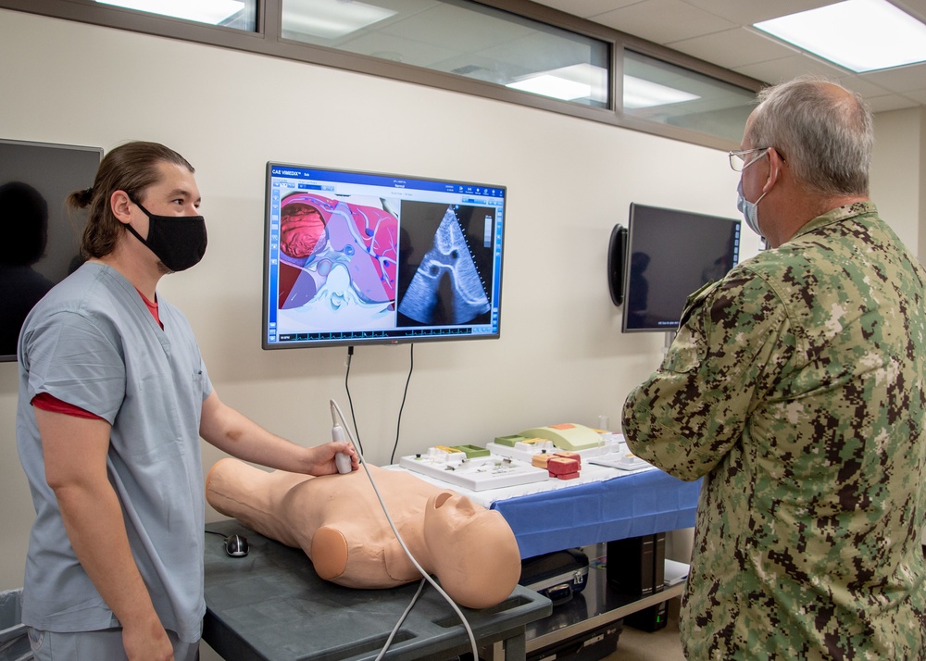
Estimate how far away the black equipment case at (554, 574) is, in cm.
270.3
